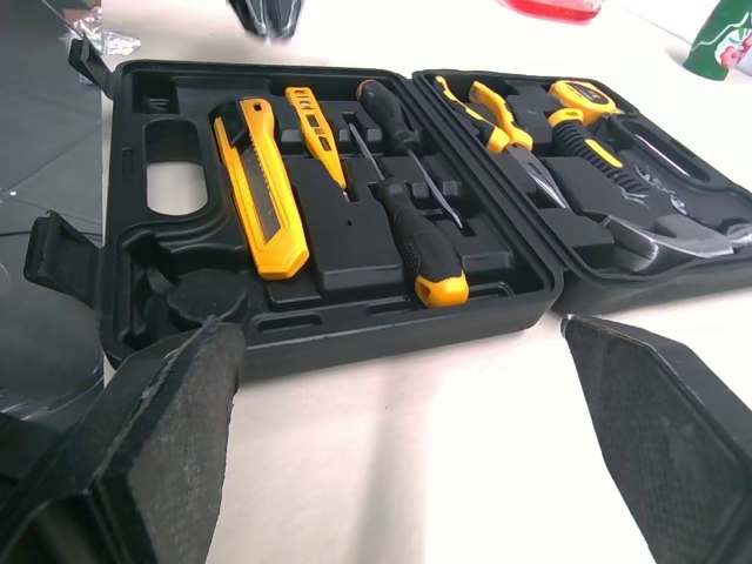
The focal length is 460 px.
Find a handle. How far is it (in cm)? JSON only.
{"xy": [491, 135], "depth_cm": 30.4}
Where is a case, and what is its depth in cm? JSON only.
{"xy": [166, 273], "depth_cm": 19.6}
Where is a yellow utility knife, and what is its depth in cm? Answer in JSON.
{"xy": [243, 123], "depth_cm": 26.5}
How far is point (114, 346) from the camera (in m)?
0.150
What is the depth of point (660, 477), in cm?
6.7
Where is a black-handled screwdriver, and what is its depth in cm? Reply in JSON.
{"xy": [431, 261], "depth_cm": 20.8}
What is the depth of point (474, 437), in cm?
18.2
